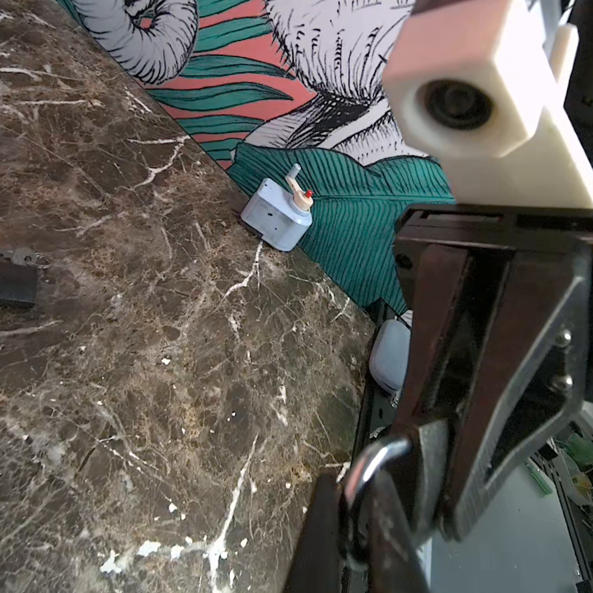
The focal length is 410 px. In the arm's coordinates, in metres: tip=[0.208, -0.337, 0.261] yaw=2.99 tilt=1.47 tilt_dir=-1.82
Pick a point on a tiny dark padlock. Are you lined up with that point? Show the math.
Tiny dark padlock: pixel (12, 277)
Where the gripper would land if lowered vertically: (348, 497)
Error right in the image ≈ -0.126 m
Error up in the image ≈ 0.200 m
Image right, in the arm's axes = (cos(yaw), sin(yaw)) = (cos(2.99), sin(2.99)) = (-0.989, 0.151)
Image up, in the arm's axes = (-sin(yaw), cos(yaw)) = (-0.151, -0.989)
Move = error right · image right + error up · image up = -0.126 · (-0.989, 0.151) + 0.200 · (-0.151, -0.989) = (0.094, -0.217) m
Target = tip + move = (0.208, -0.337) + (0.094, -0.217) = (0.302, -0.554) m
Distance to move = √(0.094² + (-0.217)²) = 0.236 m
Lined up (within 0.02 m)? 0.236 ≥ 0.02, so no
